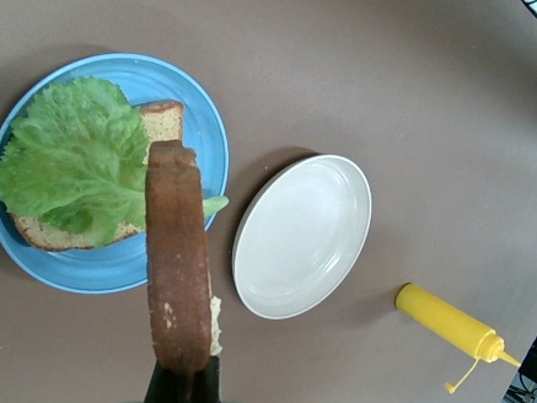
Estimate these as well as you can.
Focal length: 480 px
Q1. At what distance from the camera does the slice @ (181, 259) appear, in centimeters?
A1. about 13.6cm

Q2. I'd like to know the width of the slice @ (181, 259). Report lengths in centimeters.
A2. about 1.7cm

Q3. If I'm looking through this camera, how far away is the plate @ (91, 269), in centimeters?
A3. about 40.3cm

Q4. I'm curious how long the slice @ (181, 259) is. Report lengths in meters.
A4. about 0.081m

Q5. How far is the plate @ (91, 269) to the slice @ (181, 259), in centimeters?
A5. about 28.6cm

